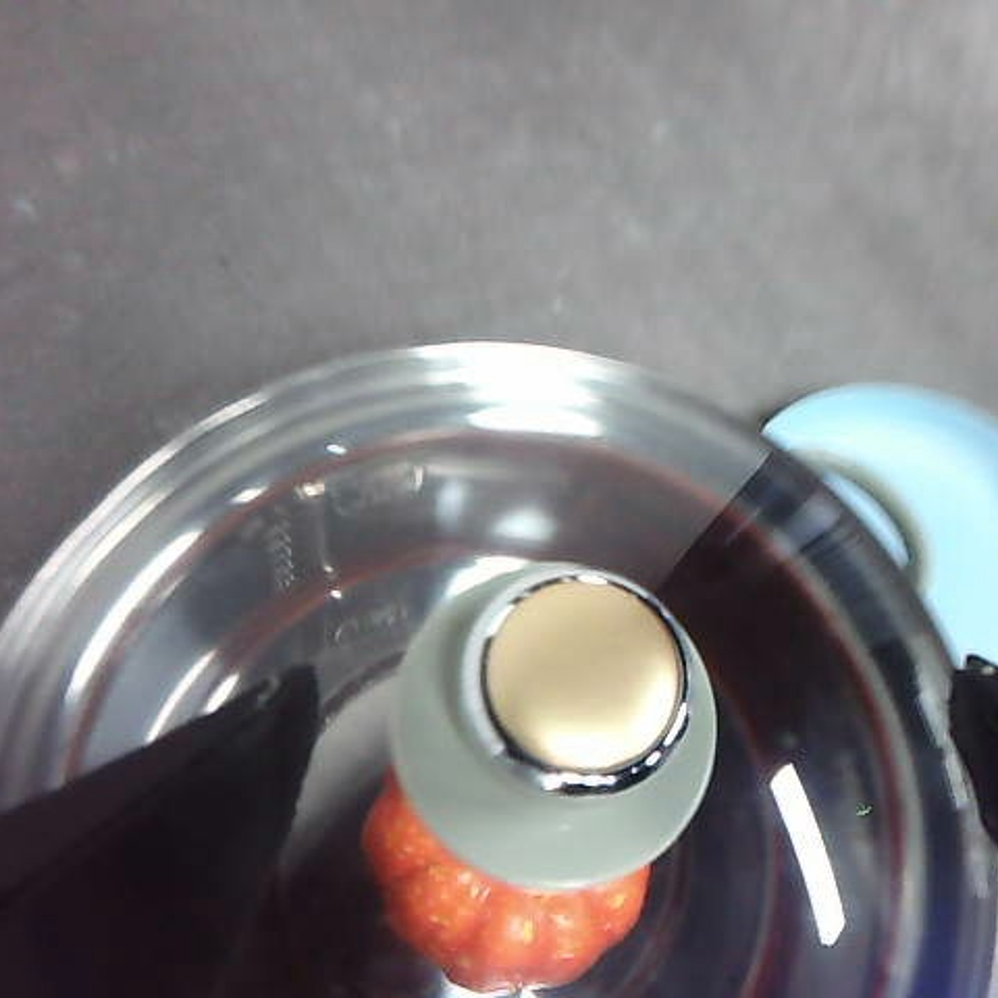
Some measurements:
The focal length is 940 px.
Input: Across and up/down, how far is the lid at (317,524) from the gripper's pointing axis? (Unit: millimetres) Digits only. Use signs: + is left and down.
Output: 91, 29
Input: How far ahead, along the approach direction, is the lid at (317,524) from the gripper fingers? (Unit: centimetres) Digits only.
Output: 13.3
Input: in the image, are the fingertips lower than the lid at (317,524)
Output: yes
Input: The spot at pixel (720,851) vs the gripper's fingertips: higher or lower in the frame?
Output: lower
